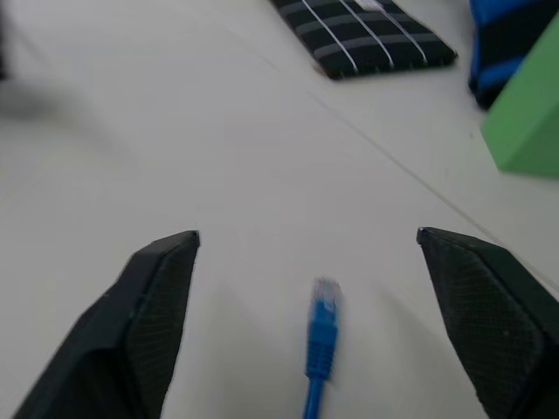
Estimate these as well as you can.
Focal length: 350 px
I'm trying to tell which is farther from the camera, the spot at (347, 31) or the spot at (320, 385). -> The spot at (347, 31)
At what distance from the camera does the spot at (320, 91) appear? -> 26.3 cm
Need to know the nearer one: the spot at (327, 117) or the spot at (503, 230). -> The spot at (503, 230)
which of the spot at (445, 271) and the spot at (368, 85) does the camera see from farther away -> The spot at (368, 85)
Measure the spot at (503, 230) to the spot at (320, 385), straight line. -> 14.1 cm
Based on this photo, what's the distance between the spot at (347, 31) and the spot at (320, 91)? -> 9.0 cm
If you measured straight from the spot at (445, 271) to the spot at (368, 85) with a ruler, what would you get? -> 22.4 cm
